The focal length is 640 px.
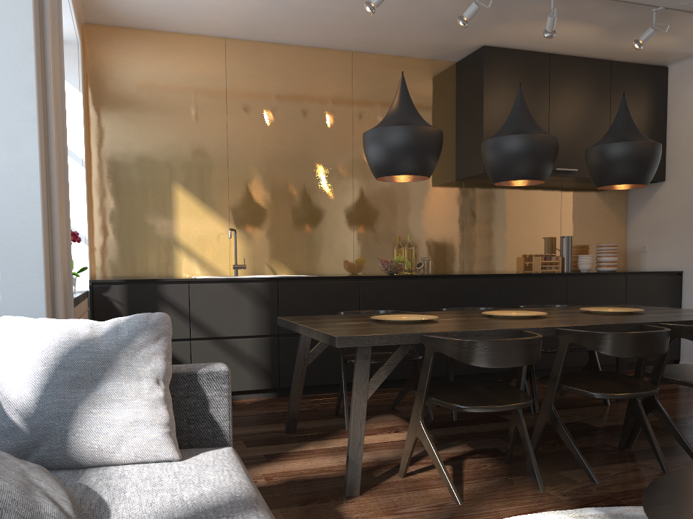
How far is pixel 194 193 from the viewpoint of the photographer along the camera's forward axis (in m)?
5.13

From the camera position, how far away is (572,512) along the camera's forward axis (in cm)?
239

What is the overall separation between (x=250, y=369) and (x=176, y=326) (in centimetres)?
61

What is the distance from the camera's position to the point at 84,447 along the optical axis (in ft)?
5.33

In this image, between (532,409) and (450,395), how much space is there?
5.22 feet

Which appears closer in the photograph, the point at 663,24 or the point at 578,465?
the point at 578,465

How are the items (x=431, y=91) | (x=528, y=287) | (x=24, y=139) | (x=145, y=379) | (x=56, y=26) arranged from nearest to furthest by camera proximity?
(x=145, y=379) → (x=24, y=139) → (x=56, y=26) → (x=528, y=287) → (x=431, y=91)

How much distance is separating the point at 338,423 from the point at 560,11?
11.0 ft

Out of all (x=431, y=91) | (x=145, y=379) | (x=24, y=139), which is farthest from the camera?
(x=431, y=91)

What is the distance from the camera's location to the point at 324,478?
2.83m

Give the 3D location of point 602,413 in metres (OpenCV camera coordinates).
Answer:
(1.65, 0.99, 4.04)

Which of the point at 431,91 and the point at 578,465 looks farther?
the point at 431,91

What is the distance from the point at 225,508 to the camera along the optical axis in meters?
1.39

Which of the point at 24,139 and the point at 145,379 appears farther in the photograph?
the point at 24,139

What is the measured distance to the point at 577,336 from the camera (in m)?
2.84

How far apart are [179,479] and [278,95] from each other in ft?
13.9

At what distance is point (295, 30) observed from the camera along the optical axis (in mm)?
5089

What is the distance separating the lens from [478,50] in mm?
5529

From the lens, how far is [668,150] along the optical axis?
6.05 m

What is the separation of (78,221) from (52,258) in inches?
85.2

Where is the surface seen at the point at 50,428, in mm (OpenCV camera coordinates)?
(-771, 440, 1622)

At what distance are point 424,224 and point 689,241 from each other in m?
2.40

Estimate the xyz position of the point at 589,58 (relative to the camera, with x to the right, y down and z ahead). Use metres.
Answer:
(2.15, -1.77, 5.79)
